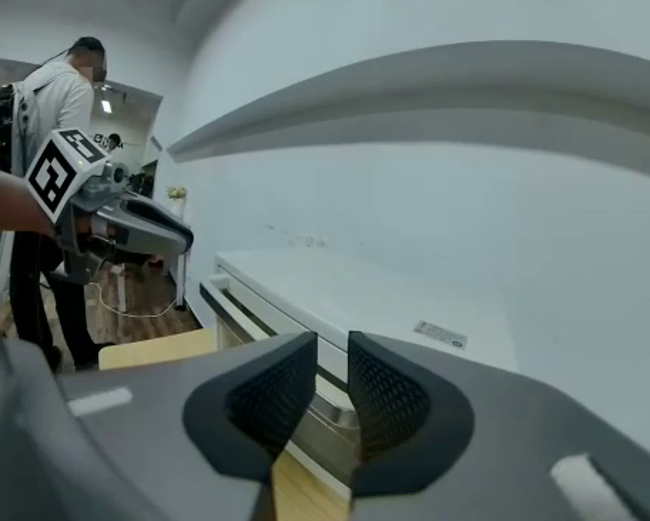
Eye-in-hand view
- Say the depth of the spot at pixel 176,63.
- 173.2 centimetres
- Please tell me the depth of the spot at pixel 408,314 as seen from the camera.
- 22.5 centimetres
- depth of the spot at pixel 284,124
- 81.0 centimetres
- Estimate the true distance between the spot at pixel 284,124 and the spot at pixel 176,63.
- 268.0 centimetres
